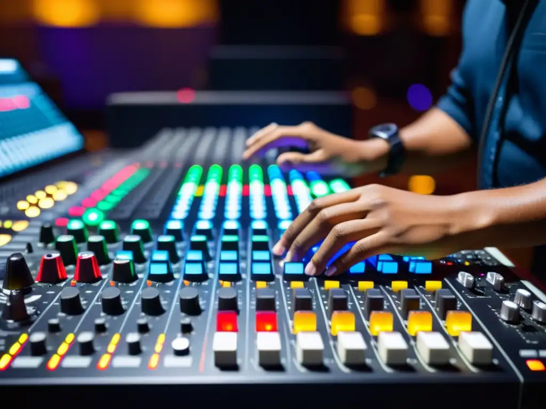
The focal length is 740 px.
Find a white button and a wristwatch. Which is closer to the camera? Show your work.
White button: at (351, 348), depth ≈ 44.7 cm
Wristwatch: at (394, 147), depth ≈ 88.1 cm
Compare the depths: 44.7 < 88.1
Answer: white button
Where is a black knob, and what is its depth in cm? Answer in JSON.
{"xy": [17, 273], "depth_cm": 52.0}
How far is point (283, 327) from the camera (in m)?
0.482
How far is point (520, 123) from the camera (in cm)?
75.4
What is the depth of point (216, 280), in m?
0.539
